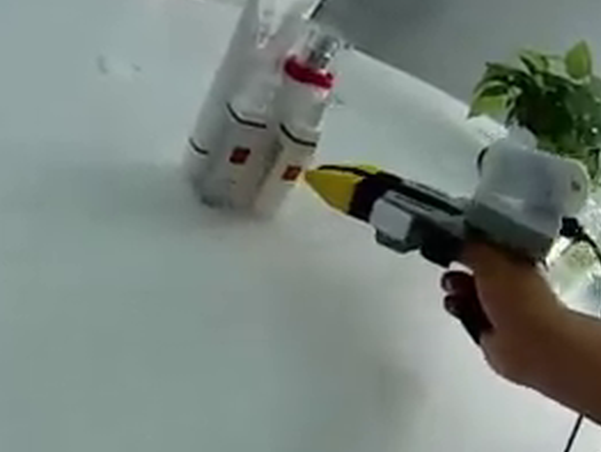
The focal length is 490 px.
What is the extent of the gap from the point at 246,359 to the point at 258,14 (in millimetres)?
242

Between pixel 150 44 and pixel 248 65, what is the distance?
0.377 meters

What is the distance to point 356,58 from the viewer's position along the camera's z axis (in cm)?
125.7

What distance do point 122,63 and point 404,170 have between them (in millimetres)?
415

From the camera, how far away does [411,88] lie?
1311 millimetres

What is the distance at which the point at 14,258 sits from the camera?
0.264m

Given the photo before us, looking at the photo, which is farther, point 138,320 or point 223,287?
point 223,287

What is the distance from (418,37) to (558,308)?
3.067m

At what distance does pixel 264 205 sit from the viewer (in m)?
0.407

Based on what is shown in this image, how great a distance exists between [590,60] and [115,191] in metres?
1.078

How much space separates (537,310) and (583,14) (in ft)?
8.782

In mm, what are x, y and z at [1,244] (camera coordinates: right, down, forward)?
(-188, 1, 266)

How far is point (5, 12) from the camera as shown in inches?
22.46

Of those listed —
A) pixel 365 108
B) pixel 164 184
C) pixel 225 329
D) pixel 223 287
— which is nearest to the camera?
pixel 225 329

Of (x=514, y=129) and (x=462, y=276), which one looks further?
(x=514, y=129)

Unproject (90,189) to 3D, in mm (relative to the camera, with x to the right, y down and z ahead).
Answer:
(-157, -34, 346)

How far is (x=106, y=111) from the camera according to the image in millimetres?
448

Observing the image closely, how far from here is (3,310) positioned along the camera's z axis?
23.2cm

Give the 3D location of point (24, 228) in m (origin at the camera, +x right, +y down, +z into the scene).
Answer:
(-0.182, -0.008, 0.286)

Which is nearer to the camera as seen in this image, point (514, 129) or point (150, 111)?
point (150, 111)

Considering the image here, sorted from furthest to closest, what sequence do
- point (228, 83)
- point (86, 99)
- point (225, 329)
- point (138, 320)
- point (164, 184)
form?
point (86, 99)
point (164, 184)
point (228, 83)
point (225, 329)
point (138, 320)

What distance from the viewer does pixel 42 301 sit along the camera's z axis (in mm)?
250

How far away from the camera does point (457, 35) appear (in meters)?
2.773
